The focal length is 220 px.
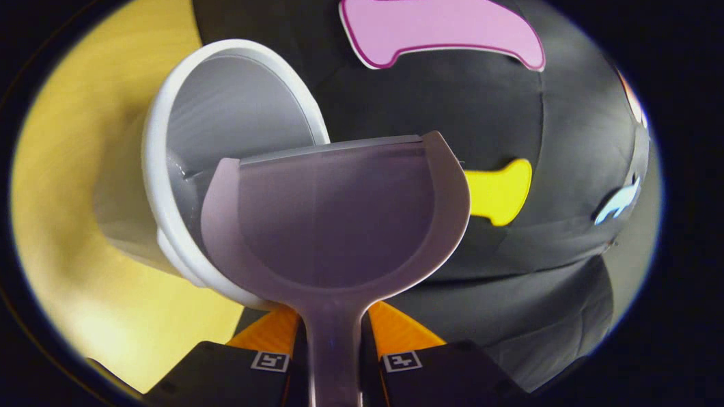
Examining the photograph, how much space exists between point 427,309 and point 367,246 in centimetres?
47.0

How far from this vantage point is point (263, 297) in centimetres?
10.8

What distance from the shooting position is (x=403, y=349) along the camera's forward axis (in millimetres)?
74

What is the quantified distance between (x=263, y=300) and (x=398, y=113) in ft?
1.009

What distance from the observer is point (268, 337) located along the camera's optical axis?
0.079m

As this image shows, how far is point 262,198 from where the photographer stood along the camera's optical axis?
177mm

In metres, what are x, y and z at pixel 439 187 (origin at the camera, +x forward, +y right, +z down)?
(0.169, 0.063, -0.014)

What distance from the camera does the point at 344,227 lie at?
0.546 ft

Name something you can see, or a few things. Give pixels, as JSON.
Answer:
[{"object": "garbage bin", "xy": [217, 121]}]

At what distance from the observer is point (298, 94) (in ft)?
0.685

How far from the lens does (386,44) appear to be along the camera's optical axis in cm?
21.8

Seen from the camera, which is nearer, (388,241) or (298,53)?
(388,241)

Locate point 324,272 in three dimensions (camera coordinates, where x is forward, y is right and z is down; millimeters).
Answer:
(154, -27, 58)

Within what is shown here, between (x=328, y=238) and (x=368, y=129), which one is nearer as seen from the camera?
(x=328, y=238)

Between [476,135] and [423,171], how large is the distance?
7.06 inches

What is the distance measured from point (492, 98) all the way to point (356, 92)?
200 mm

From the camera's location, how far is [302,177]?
0.594 ft

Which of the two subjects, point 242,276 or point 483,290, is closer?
point 242,276
